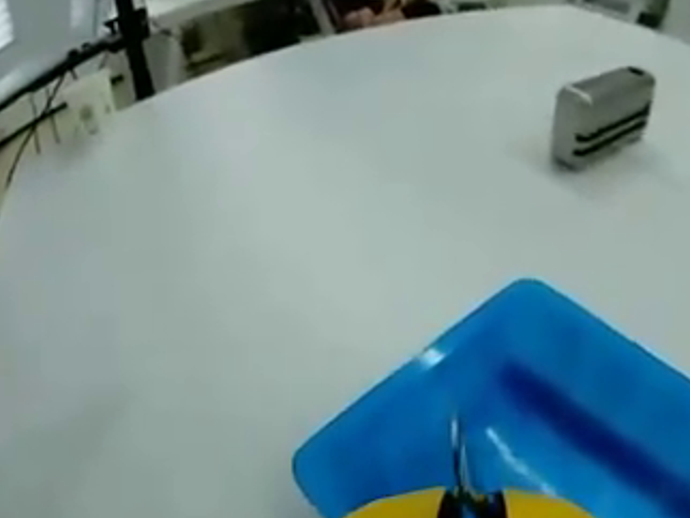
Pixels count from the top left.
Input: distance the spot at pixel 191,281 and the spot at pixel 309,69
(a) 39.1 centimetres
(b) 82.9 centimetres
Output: (a)
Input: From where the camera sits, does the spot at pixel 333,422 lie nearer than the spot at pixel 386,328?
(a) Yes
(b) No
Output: (a)
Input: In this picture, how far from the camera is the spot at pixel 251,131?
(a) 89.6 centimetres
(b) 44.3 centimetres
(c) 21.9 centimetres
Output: (b)
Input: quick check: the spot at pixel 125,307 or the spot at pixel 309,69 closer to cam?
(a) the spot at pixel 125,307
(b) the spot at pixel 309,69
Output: (a)
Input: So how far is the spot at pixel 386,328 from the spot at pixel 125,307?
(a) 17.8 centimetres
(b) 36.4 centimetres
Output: (a)
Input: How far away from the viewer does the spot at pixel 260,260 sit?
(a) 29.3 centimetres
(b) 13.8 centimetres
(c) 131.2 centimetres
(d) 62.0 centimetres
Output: (a)
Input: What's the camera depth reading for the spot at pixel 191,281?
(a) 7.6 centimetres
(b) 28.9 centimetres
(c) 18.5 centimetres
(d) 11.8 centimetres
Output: (b)
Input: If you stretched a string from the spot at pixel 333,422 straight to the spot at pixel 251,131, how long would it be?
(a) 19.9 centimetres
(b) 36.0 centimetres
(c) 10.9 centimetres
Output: (b)
